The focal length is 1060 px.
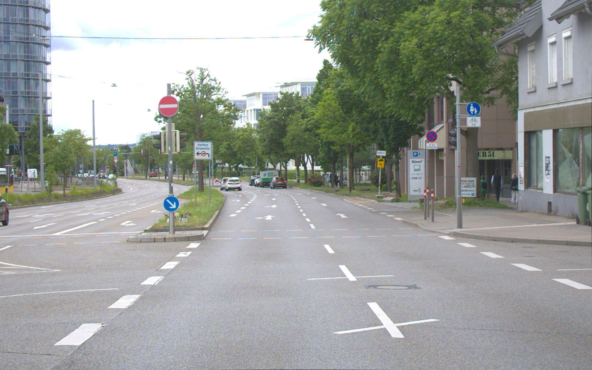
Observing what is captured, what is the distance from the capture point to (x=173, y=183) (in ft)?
89.7

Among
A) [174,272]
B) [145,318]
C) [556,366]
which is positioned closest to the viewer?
[556,366]

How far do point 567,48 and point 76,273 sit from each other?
21.6 metres

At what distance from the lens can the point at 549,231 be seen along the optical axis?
27.1 meters

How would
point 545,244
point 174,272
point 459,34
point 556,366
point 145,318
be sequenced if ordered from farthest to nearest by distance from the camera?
1. point 459,34
2. point 545,244
3. point 174,272
4. point 145,318
5. point 556,366

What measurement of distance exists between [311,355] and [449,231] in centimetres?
2136

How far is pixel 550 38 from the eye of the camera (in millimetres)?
36408

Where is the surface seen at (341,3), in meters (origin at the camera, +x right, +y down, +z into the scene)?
(2.15, -7.97, 47.71)

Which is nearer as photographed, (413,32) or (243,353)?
(243,353)

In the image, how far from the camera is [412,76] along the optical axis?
4562 centimetres

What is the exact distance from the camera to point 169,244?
84.7ft

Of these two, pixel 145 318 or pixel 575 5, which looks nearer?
pixel 145 318

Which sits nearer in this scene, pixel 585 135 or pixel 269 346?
pixel 269 346

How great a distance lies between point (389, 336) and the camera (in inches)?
410

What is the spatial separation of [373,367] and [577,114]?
2602 cm

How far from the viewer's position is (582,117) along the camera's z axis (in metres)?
32.8

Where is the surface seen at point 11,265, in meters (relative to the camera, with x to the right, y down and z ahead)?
(-5.51, 1.62, 20.58)

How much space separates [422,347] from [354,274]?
7.83 metres

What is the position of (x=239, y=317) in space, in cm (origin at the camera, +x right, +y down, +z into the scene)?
(-62, 154, 1199)

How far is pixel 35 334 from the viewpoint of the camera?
10.7m

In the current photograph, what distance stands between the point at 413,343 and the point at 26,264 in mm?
12412

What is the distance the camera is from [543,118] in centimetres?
3727

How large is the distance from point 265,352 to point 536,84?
30.9m
